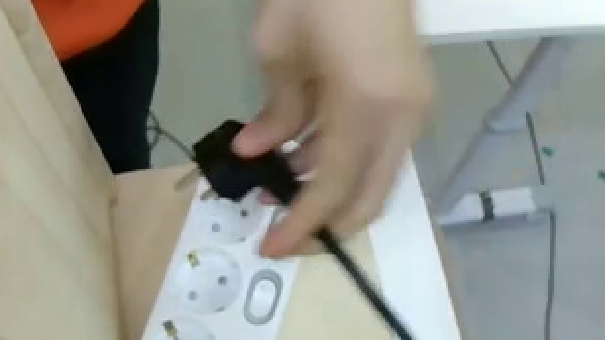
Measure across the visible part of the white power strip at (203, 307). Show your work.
Physical size ≈ 6.8 cm
Edges: (160, 294), (277, 331)
Size in the image = √((277 - 160)² + (331 - 294)²) = 123 px
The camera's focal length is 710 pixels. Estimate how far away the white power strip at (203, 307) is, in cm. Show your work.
Distance = focal length × physical size / size in the image = 710 × 6.8 / 123 = 39.3 cm
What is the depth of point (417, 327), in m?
0.43
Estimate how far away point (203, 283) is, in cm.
38.6
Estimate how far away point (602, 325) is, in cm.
144.5
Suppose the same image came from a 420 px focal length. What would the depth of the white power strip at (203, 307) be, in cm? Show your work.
Distance = focal length × physical size / size in the image = 420 × 6.8 / 123 = 23.2 cm
